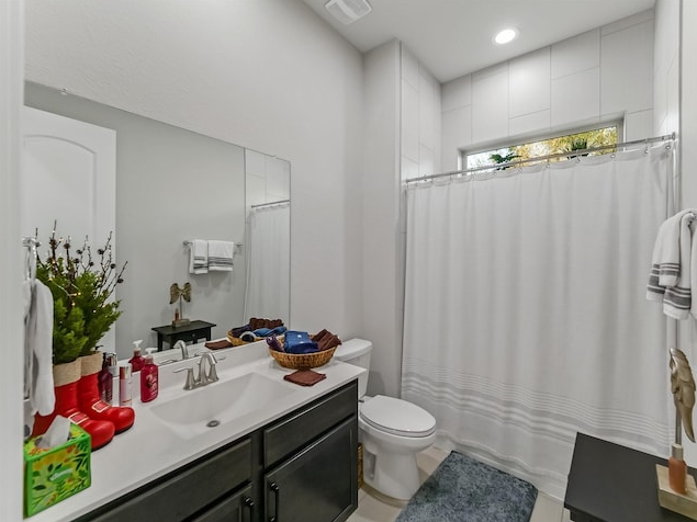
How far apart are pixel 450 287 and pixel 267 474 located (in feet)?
5.31

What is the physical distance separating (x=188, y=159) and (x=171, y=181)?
0.14 metres

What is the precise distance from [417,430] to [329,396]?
24.8 inches

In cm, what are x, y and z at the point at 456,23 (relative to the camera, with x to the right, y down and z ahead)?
(73, -162, 226)

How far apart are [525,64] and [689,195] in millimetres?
1804

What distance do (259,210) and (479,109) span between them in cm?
217

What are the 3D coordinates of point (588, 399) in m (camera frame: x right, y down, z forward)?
(1.34, 0.77, 1.85)

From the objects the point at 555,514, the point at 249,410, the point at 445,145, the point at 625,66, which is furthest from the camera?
the point at 445,145

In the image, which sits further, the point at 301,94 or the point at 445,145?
the point at 445,145

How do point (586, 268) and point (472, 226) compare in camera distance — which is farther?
point (472, 226)

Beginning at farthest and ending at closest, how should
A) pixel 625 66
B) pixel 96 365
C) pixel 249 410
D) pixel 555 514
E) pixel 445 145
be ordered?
pixel 445 145
pixel 625 66
pixel 555 514
pixel 249 410
pixel 96 365

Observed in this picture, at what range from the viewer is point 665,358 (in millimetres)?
1643

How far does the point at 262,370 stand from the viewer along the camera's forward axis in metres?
1.64

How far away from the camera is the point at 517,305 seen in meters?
2.07

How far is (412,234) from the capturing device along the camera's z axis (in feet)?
8.20

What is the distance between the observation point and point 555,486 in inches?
76.1

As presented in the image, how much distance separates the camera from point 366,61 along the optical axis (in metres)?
2.59

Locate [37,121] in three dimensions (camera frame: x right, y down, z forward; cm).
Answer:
(-104, -47, 110)

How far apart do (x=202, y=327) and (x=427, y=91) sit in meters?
2.56

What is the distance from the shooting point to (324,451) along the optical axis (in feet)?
4.72

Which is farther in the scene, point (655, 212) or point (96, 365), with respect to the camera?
point (655, 212)

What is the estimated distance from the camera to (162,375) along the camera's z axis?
140cm

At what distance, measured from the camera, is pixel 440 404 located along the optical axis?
2.36 meters
